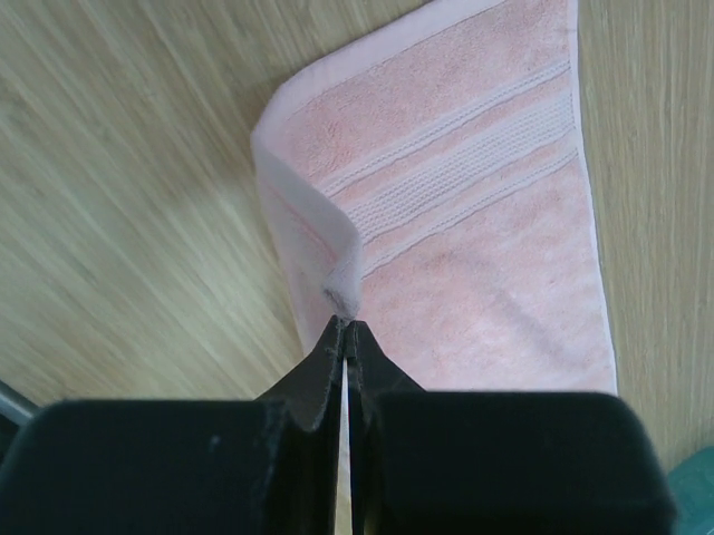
Less than 80 centimetres from the camera: is that where the large towel @ column 470, row 245 is? Answer: yes
Depth to the surface at column 547, row 311, please. Roughly is fine. Answer in a sentence. Answer: Looking through the camera, the surface at column 547, row 311 is about 39 centimetres away.
Determine whether the surface at column 471, row 281 is positioned farther from the camera than the surface at column 40, row 140. Answer: yes
